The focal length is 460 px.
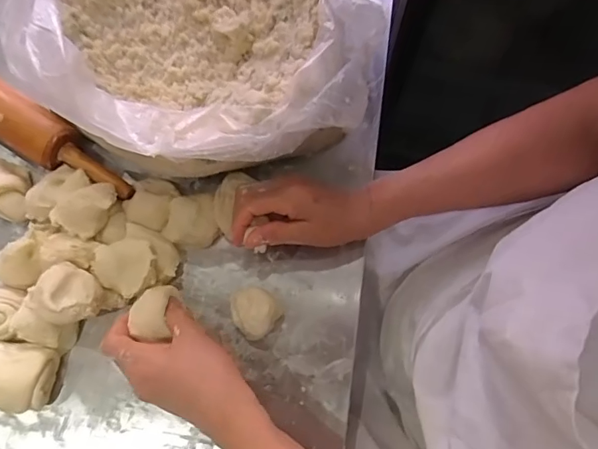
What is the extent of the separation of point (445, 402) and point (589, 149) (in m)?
0.243

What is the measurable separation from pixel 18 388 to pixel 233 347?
0.193m

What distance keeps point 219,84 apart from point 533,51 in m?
0.729

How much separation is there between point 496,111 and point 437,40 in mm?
241

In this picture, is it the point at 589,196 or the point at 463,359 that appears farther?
the point at 463,359

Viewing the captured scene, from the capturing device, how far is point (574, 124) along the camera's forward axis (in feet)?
1.274

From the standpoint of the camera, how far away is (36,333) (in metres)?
0.428

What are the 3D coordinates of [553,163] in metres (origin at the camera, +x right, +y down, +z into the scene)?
(0.222, -0.054, 0.402)

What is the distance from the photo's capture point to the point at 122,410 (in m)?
0.446

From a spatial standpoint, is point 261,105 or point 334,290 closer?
point 261,105

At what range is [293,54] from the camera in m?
0.394

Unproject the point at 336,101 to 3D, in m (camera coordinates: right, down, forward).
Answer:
(0.031, -0.101, 0.377)

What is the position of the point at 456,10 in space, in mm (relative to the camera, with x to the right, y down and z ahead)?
(283, -385, 822)

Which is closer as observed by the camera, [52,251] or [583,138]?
[583,138]

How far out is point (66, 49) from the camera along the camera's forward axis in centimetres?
34.3

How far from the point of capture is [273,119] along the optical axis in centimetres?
36.3

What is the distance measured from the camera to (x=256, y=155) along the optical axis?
38.1 centimetres

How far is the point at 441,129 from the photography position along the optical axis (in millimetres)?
1087

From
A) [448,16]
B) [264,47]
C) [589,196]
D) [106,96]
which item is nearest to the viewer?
[589,196]

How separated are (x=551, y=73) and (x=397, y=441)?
780 mm

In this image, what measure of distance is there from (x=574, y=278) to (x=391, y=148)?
92.1cm

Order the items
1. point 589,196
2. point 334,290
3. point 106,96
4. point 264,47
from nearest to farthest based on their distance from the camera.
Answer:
1. point 589,196
2. point 106,96
3. point 264,47
4. point 334,290

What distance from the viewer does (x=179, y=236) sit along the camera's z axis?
467 millimetres
